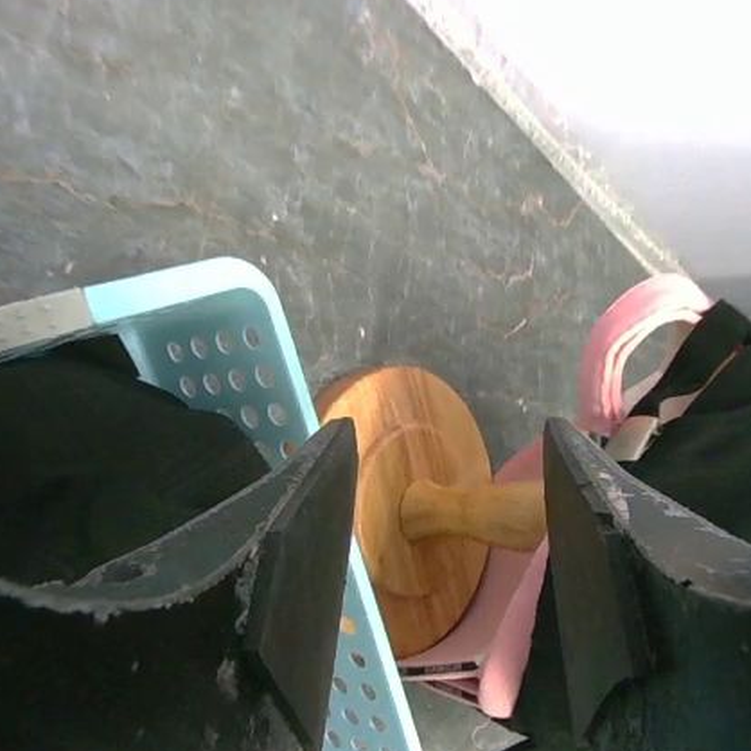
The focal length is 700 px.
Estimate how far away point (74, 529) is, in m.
0.145
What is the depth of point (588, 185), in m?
0.614
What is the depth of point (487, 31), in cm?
47.5
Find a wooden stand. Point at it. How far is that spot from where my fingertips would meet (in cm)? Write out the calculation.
Where the fingertips would meet: at (447, 434), depth ≈ 14.9 cm
Wooden stand: at (430, 505), depth ≈ 35.8 cm
Forward = object depth - fingertip depth = 35.8 - 14.9 = 20.9 cm
Right of the fingertips ≈ -1.2 cm
Down from the fingertips ≈ 6.3 cm
Total distance = sqrt(forward^2 + right^2 + down^2) = sqrt(20.9^2 + (-1.2)^2 + 6.3^2) = 21.9 cm
